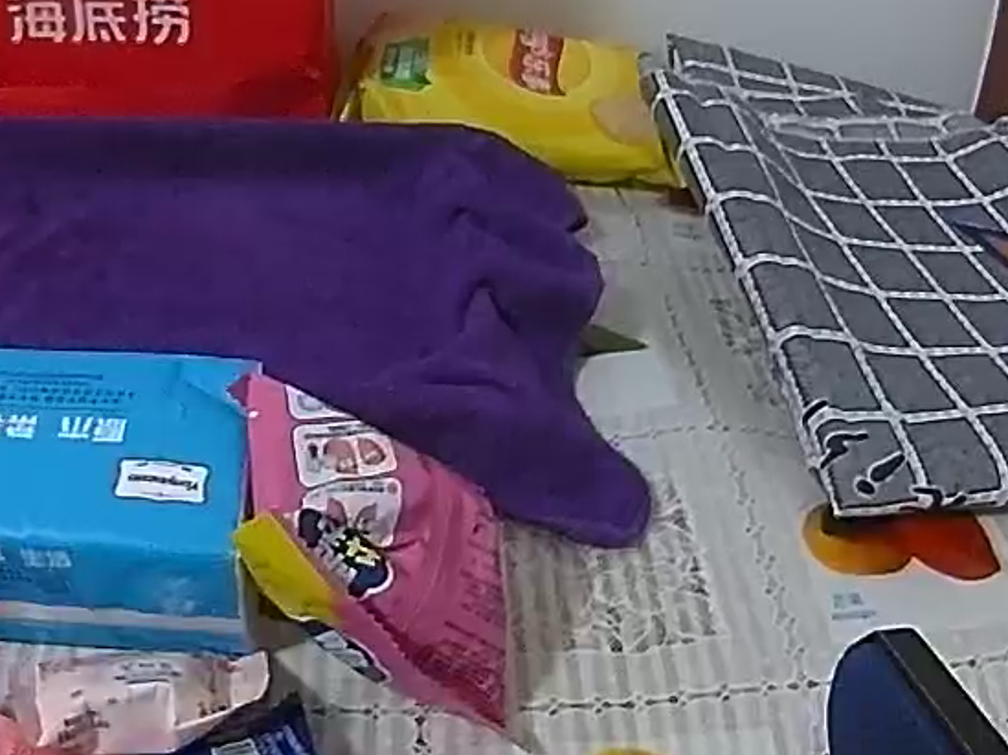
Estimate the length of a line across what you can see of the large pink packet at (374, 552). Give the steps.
Physical size ≈ 5.6 cm
Edge pixels: (334, 629), (426, 456)
Apparent size = √((426 - 334)² + (629 - 456)²) = 196 px
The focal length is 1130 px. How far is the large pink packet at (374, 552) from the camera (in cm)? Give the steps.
Depth = focal length · physical size / apparent size = 1130 · 5.6 / 196 = 32.3 cm
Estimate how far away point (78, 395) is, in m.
0.347
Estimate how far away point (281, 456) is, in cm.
32.0
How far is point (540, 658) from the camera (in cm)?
34.1
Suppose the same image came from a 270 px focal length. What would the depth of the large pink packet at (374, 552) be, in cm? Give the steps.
Depth = focal length · physical size / apparent size = 270 · 5.6 / 196 = 7.7 cm
